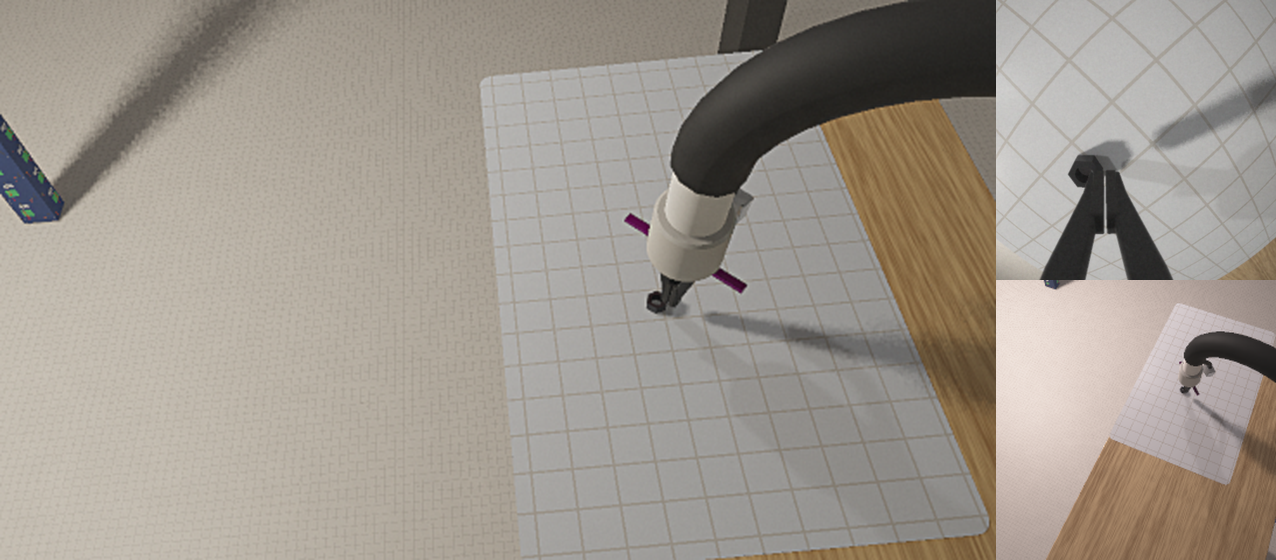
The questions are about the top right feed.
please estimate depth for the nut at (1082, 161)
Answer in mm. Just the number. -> 104
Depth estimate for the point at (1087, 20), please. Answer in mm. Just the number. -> 88
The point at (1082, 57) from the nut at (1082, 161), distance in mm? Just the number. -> 63
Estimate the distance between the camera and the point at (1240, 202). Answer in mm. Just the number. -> 140
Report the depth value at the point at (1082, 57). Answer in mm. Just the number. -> 95
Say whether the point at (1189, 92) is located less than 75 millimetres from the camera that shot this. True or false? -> false
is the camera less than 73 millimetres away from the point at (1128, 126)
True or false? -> false
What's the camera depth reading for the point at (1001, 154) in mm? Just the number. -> 108
